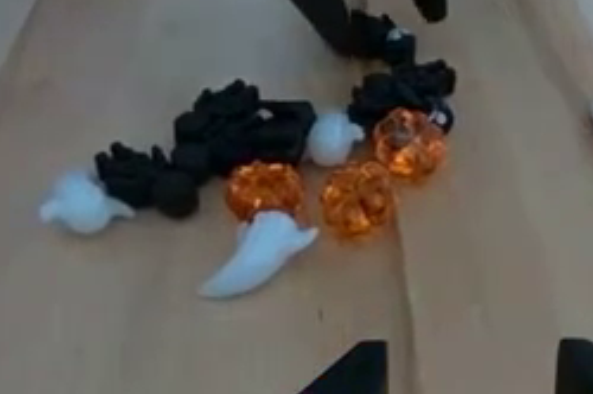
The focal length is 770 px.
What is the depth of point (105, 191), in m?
0.23
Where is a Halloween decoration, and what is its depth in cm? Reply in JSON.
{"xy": [271, 179], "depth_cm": 22.7}
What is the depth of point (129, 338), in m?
0.20
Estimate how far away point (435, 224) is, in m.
0.23
